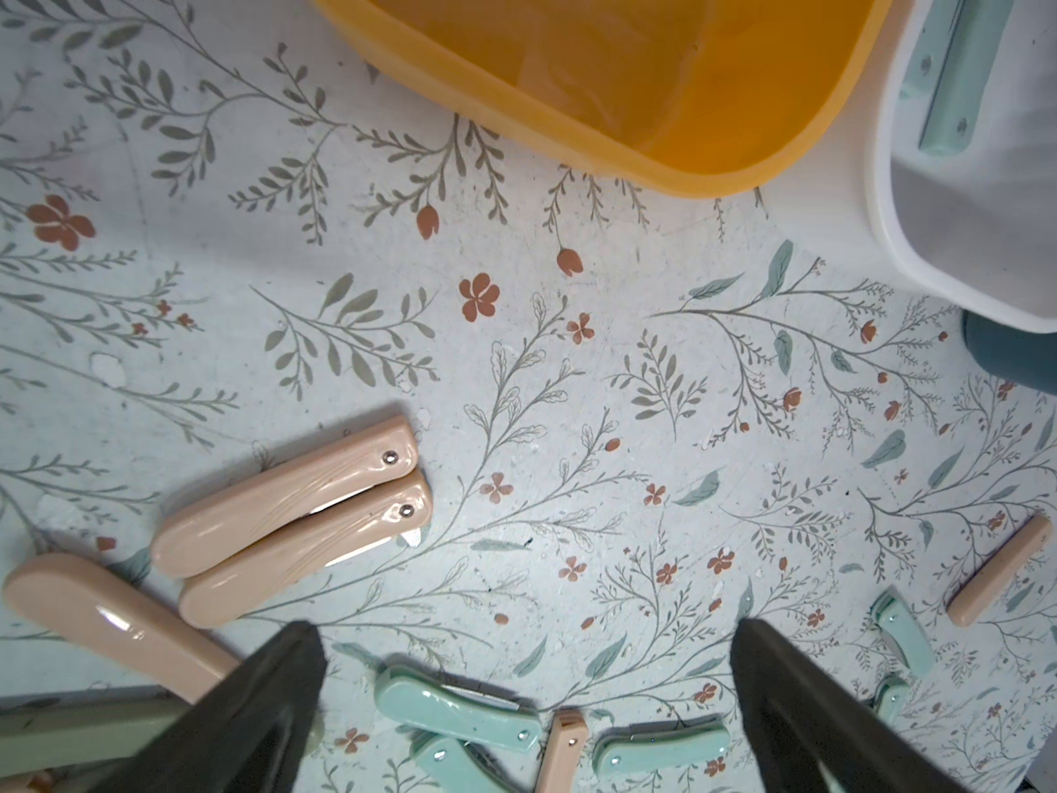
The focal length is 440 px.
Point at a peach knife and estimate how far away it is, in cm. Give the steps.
Position in the image: (368, 458)
Opposite edges: (269, 470), (293, 520)
Apparent size = √((293 - 269)² + (520 - 470)²) = 55 px
True size ≈ 2.0 cm
Distance = focal length · true size / apparent size = 440 · 2.0 / 55 = 16.0 cm
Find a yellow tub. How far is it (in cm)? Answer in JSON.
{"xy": [676, 94], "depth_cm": 17.0}
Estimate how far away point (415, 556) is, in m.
0.200
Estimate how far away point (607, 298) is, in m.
0.186
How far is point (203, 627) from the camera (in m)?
0.173
